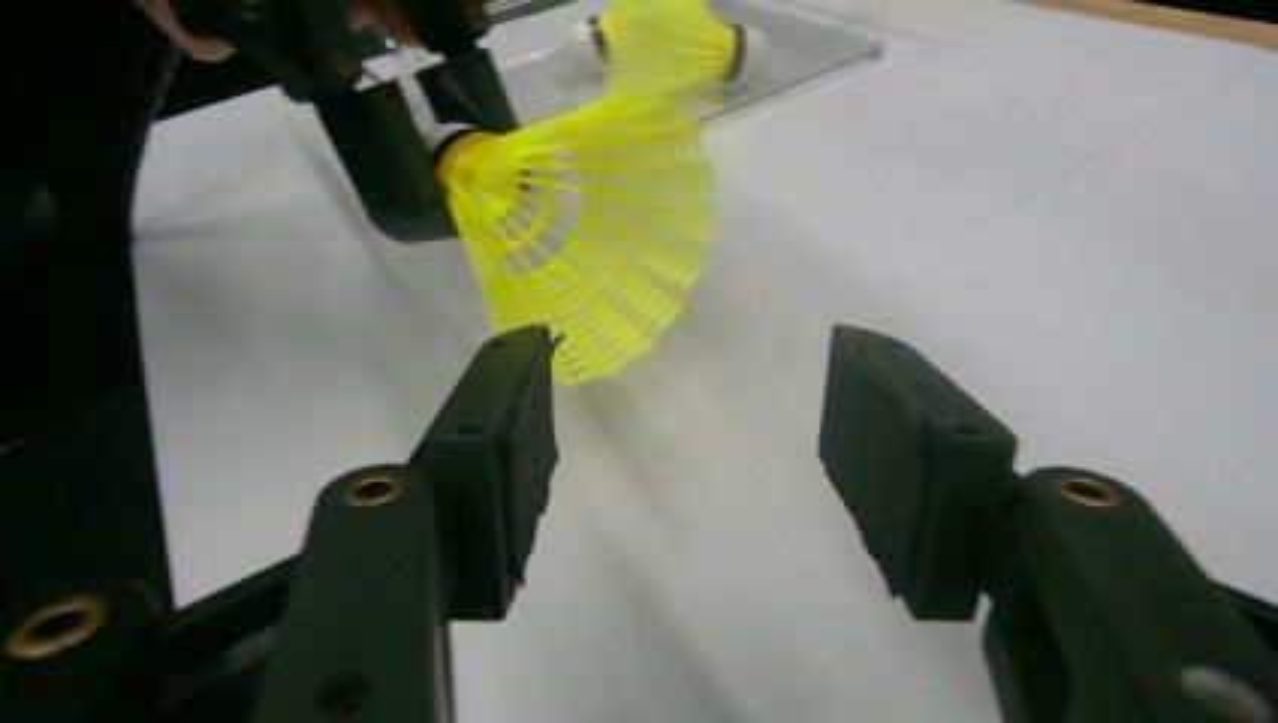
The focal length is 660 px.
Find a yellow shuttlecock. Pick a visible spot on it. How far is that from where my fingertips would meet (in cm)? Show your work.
Where the fingertips would meet: pixel (689, 399), depth: about 11.2 cm
Yellow shuttlecock: pixel (580, 191), depth: about 17.1 cm
Forward = object depth - fingertip depth = 17.1 - 11.2 = 5.9 cm
Right of the fingertips: about -2.4 cm
Down from the fingertips: about -5.1 cm
Distance = sqrt(forward^2 + right^2 + down^2) = sqrt(5.9^2 + (-2.4)^2 + (-5.1)^2) = 8.2 cm
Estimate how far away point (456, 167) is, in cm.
16.3
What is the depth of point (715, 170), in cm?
28.3
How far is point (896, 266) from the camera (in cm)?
22.3
